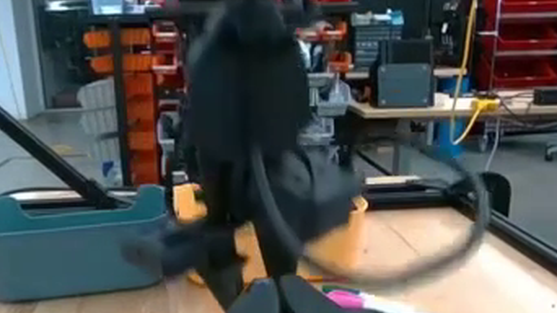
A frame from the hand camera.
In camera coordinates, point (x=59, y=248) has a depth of 487 mm.
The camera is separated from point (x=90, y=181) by 720 mm.
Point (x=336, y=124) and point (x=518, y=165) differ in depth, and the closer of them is point (x=336, y=124).
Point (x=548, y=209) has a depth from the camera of 3256 mm.
